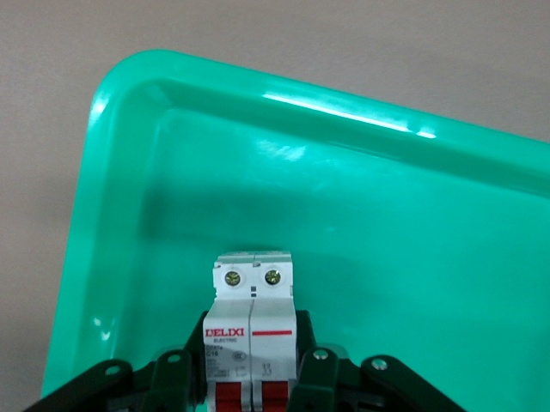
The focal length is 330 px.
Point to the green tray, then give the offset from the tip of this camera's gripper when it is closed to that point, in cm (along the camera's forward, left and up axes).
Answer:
(388,257), offset (3.8, -7.8, 3.0)

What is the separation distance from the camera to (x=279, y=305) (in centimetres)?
14.1

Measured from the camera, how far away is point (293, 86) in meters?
0.161

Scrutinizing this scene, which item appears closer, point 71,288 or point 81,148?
point 71,288

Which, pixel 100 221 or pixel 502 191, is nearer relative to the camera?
pixel 100 221

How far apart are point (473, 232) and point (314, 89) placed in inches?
5.10

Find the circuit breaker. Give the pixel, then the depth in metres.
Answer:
(253, 326), 0.129 metres

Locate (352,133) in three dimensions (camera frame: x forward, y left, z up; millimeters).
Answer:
(177, -40, 39)

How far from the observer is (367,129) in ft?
0.557

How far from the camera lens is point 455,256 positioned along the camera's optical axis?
7.92 inches

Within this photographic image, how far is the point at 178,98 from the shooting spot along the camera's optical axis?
18.2cm

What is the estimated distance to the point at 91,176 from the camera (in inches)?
6.72

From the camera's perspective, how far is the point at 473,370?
0.210 metres

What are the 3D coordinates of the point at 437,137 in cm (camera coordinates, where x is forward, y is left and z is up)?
(16.5, -8.0, 3.5)

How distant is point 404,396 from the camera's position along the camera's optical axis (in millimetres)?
93

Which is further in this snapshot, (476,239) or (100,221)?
(476,239)

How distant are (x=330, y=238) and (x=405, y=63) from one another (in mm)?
110

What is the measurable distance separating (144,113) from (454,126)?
0.528 feet
